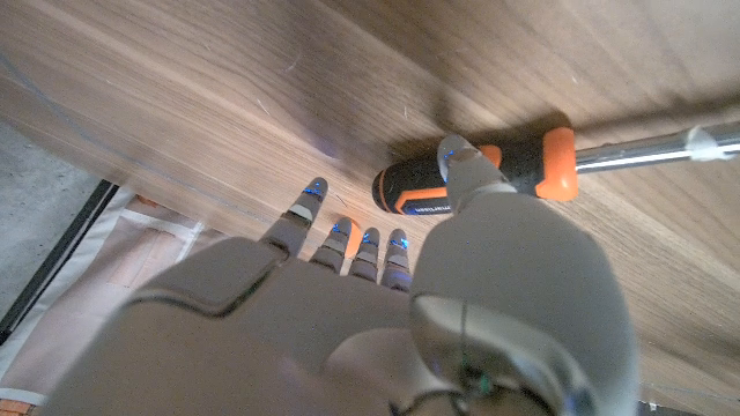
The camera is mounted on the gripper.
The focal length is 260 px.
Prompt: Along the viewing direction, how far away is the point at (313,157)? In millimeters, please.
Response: Close to 221 millimeters.

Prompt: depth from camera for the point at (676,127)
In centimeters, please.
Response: 10.9 centimeters.

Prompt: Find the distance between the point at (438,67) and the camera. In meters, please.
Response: Depth: 0.121 meters.

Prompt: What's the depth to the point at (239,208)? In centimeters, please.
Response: 41.8 centimeters, roughly.

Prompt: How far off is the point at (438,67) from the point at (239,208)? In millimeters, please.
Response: I get 391 millimeters.

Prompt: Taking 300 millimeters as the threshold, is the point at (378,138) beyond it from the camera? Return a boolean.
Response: false

